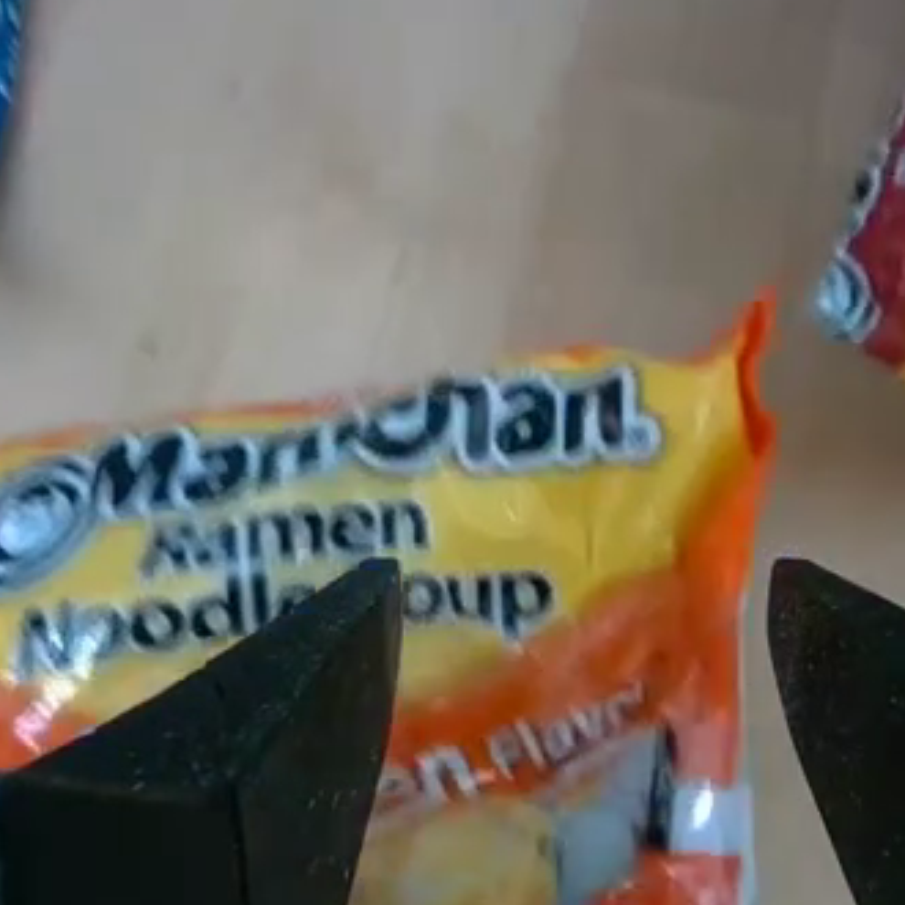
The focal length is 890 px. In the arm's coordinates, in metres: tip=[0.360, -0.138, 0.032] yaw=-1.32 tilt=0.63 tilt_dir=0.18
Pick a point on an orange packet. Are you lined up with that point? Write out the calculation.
Orange packet: at (533, 533)
Where the gripper would land, going straight down: (581, 591)
Gap right in the picture ≈ -0.007 m
Gap up in the picture ≈ 0.007 m
Picture right, in the arm's axes = (cos(yaw), sin(yaw)) = (cos(-1.32), sin(-1.32)) = (0.248, -0.969)
Picture up, in the arm's axes = (-sin(yaw), cos(yaw)) = (0.969, 0.248)
Move = gap right · picture right + gap up · picture up = -0.007 · (0.248, -0.969) + 0.007 · (0.969, 0.248) = (0.005, 0.009) m
New position = tip + move = (0.360, -0.138) + (0.005, 0.009) = (0.365, -0.129) m
Distance to move = √(0.005² + 0.009²) = 0.010 m
Lined up (within 0.02 m)? 0.010 < 0.02, so yes
